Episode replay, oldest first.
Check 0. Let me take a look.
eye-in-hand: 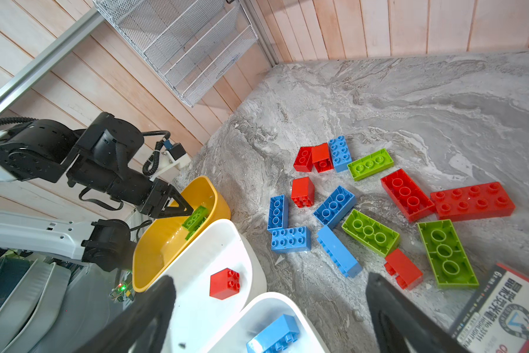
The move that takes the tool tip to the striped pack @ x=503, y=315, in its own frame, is 209 mm to the right, 96 mm down and 39 mm forward.
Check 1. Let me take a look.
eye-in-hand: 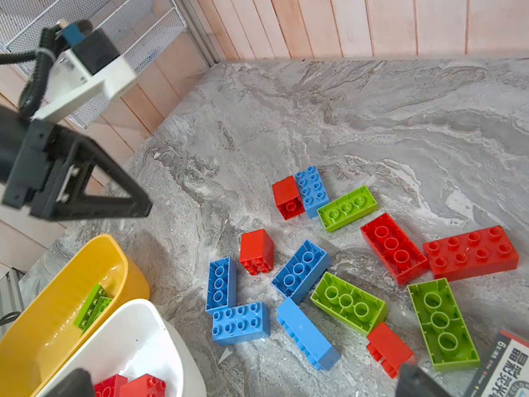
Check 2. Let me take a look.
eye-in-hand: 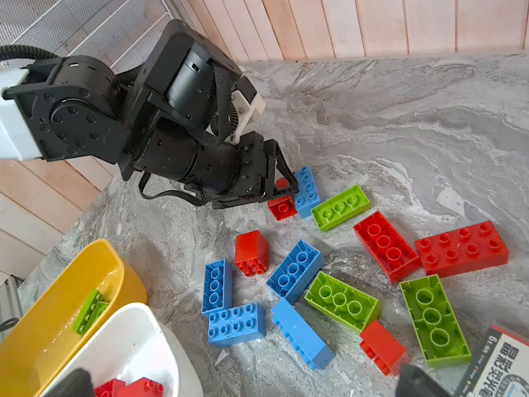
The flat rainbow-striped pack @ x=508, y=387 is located 231 mm from the end effector's fingertips.
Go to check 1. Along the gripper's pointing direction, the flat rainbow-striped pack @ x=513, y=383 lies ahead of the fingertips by 79 mm.
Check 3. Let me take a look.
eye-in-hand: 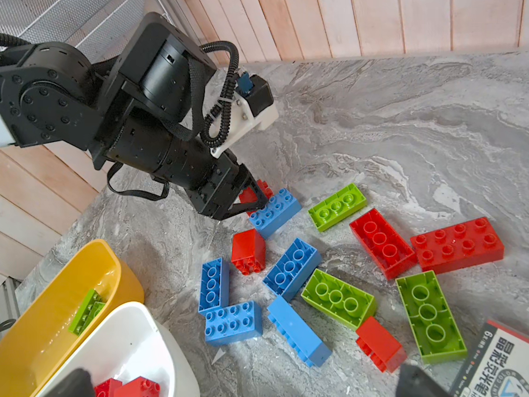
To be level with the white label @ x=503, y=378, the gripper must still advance 79 mm.
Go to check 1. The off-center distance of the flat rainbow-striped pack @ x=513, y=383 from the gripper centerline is 192 mm to the right.
